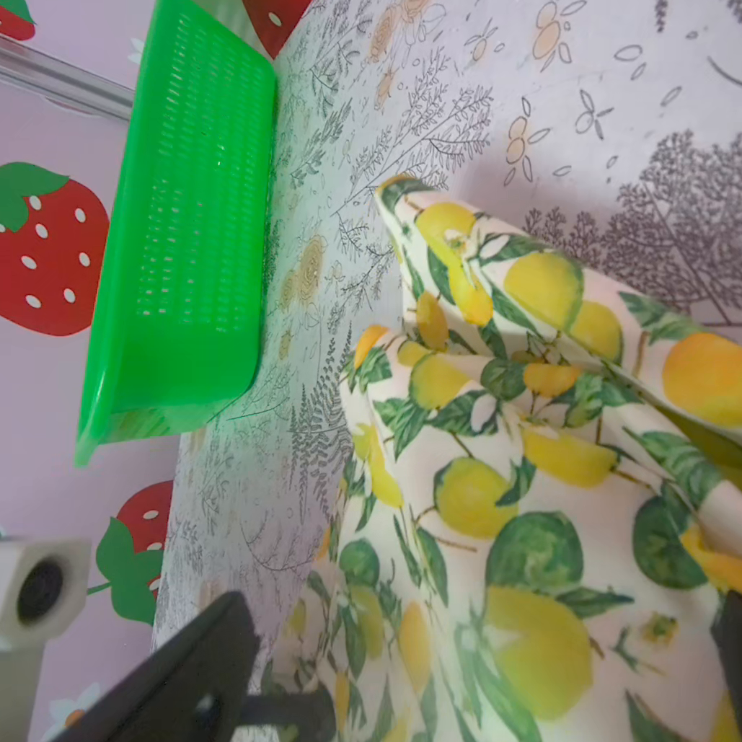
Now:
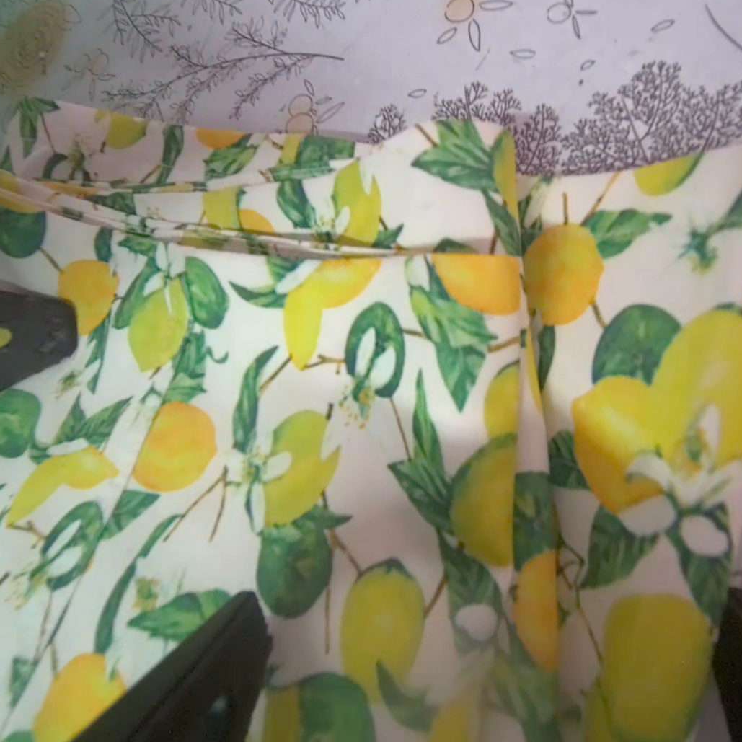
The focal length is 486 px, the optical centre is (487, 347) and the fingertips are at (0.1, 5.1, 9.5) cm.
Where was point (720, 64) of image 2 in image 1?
[731, 113]
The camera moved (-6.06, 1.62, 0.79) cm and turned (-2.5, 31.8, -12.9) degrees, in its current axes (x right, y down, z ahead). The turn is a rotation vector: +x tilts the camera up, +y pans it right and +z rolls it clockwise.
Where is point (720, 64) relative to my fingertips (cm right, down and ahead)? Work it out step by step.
Match in image 1: (731, 113)
Lens distortion: small
Without the rotation = (731, 113) rotated by (2.5, -31.8, 12.9) degrees = (489, 144)
Shift in x = 489 − 720 = -231 px
Pixels from centre = 489 − 487 = 2 px
Depth = (focal length × move right − pixels from centre × move ahead) ÷ shift = (486 × (-6.06) − 2 × 0.79) ÷ (-231) = (-2945.16 − 1.58) ÷ (-231) = -2946.74 ÷ (-231) = 12.8 cm
Right of the camera ≈ 6.2 cm
Down from the camera ≈ -7.0 cm
Offset = (right, down, depth) − fingertips = (6.2, -7.0, 12.8) − (0.1, 5.1, 9.5) = (6.1, -12.1, 3.3) cm
Would closing now pinch that exact spot? no
